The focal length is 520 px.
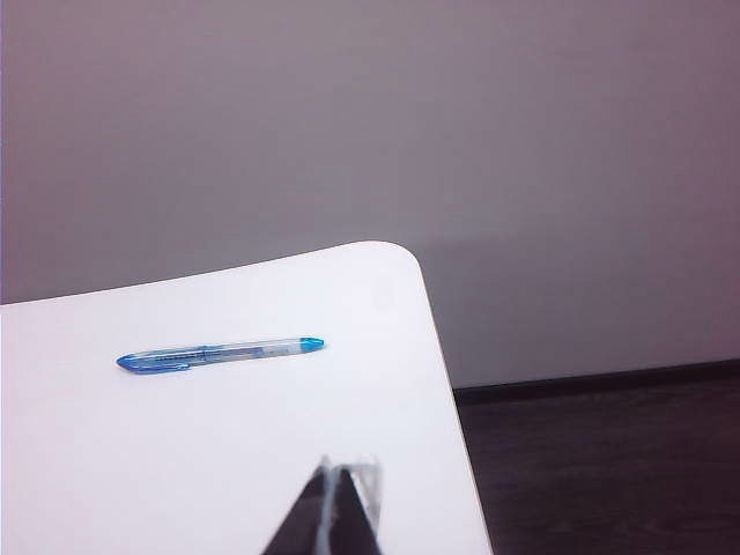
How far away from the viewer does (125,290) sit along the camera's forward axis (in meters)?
0.468

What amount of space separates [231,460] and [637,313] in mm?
901

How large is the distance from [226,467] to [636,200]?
2.547 ft

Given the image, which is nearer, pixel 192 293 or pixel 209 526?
pixel 209 526

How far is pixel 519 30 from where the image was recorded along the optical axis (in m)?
0.687

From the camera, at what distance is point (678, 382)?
1.155 meters

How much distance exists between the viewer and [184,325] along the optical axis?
428mm

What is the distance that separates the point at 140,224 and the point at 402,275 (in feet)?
1.785

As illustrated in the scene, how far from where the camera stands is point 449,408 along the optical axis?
34.2cm

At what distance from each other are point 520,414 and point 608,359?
226 millimetres

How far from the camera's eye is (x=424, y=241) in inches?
34.44

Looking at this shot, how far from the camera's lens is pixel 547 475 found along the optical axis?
106.0cm

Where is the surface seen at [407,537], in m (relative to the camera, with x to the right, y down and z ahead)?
(0.016, 0.139, 0.282)

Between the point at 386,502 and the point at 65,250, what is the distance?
76.2cm

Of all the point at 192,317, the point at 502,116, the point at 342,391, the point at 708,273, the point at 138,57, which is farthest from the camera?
the point at 708,273

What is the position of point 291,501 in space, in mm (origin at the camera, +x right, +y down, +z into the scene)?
(-49, 130, 305)

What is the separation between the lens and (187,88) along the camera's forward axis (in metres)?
0.705

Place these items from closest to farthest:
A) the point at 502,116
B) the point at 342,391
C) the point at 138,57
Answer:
the point at 342,391 → the point at 138,57 → the point at 502,116

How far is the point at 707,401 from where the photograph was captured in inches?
45.33

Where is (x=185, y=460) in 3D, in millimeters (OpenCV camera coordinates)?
(-119, 115, 330)

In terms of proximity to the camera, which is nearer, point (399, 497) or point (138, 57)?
point (399, 497)

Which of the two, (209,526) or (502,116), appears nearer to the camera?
(209,526)

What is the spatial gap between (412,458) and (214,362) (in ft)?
0.550
